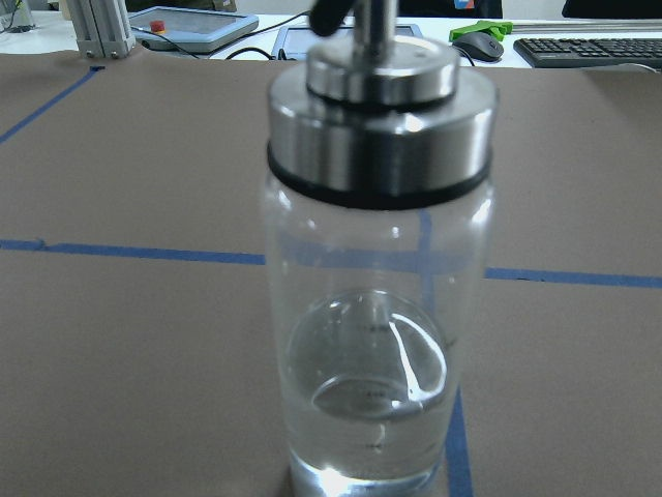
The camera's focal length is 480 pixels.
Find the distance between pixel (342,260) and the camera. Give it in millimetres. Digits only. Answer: 113
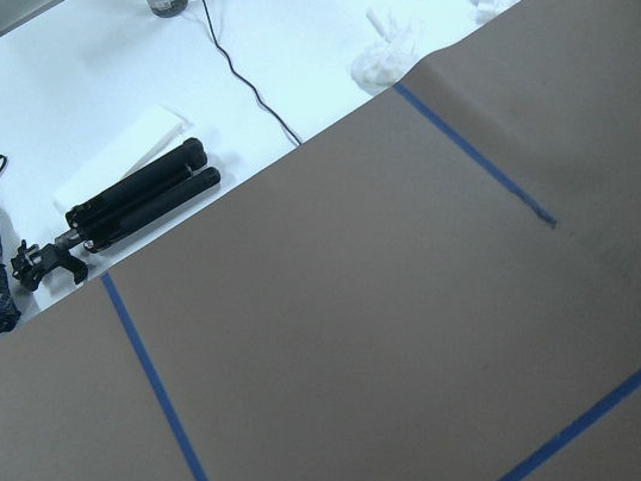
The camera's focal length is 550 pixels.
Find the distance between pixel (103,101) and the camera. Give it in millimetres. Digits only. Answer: 889
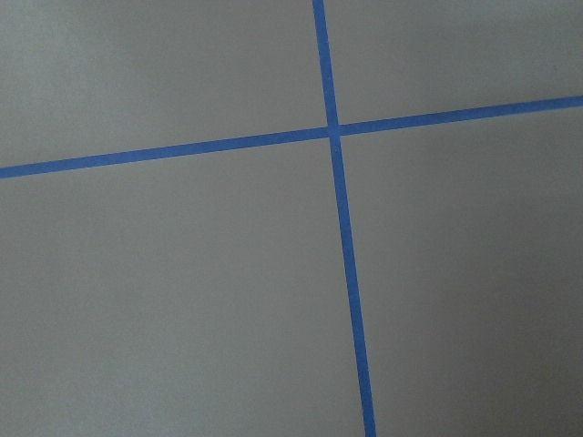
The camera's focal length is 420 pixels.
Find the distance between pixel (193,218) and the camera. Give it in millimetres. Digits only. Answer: 386
